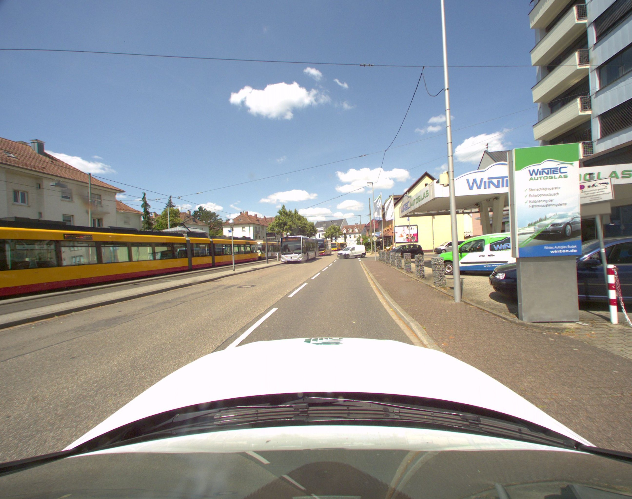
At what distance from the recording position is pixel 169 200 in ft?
228

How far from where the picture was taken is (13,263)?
33.4 ft

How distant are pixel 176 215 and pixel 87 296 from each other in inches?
2511

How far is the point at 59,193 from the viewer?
25.3 meters

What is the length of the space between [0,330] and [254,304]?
5.34 meters

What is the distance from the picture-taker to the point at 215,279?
13.3 m

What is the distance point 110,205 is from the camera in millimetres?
30620

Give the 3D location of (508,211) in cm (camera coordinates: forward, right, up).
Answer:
(431, 343, 66)

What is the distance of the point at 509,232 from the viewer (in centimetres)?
430

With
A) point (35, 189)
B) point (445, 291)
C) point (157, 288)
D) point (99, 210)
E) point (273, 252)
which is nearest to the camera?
point (445, 291)

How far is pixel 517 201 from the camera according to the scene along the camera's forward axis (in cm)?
419

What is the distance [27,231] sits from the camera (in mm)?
10231

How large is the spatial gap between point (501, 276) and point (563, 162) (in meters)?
2.65

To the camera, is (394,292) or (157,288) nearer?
(394,292)

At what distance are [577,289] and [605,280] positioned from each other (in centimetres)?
42

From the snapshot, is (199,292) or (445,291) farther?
(199,292)

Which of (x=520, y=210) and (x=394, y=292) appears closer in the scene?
(x=520, y=210)

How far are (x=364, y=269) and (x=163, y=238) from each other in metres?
15.0

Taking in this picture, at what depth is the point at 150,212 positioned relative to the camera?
1909 inches

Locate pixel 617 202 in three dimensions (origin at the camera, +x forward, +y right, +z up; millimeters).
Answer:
(12561, 15765, 2411)

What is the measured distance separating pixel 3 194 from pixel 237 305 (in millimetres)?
30655

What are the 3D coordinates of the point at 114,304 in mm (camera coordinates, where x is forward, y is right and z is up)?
(7364, -6418, -1740)

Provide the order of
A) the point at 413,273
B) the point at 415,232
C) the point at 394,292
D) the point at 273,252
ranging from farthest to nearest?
1. the point at 273,252
2. the point at 415,232
3. the point at 413,273
4. the point at 394,292
